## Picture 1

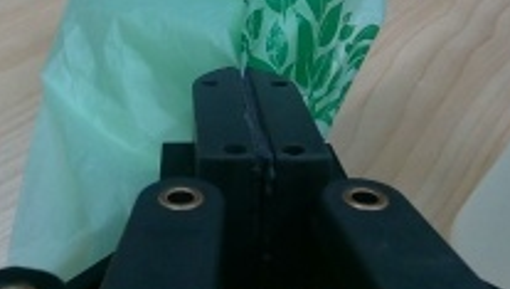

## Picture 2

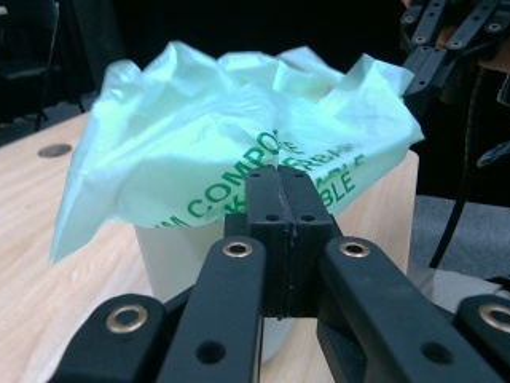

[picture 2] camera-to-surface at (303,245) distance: 8.1cm.
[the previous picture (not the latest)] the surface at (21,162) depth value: 19.5cm.
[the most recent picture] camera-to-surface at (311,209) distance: 8.7cm.
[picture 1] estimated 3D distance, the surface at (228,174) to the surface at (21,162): 14.0cm.
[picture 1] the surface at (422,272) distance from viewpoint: 6.3cm.
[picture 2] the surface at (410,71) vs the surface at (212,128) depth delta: 7.2cm.
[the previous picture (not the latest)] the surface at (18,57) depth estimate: 23.0cm.
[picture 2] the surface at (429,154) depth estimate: 117.8cm.
